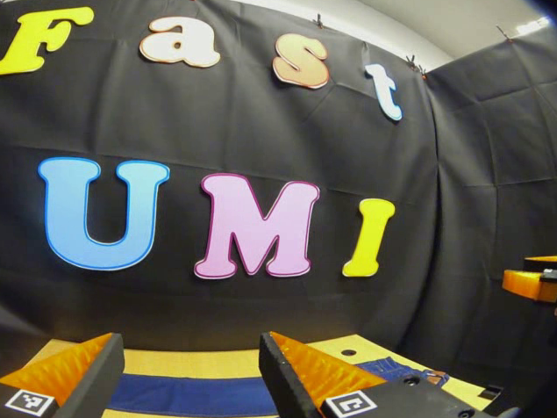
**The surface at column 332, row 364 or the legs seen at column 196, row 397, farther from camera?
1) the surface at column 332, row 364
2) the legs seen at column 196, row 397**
2) the legs seen at column 196, row 397

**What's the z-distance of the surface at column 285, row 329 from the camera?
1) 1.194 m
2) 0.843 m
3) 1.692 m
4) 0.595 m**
2) 0.843 m

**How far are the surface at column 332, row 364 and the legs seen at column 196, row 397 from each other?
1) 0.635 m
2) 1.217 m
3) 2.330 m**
1) 0.635 m

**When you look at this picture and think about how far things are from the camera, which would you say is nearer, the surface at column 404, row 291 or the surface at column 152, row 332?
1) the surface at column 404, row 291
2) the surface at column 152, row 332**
2) the surface at column 152, row 332

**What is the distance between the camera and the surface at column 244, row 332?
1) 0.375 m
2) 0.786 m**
2) 0.786 m

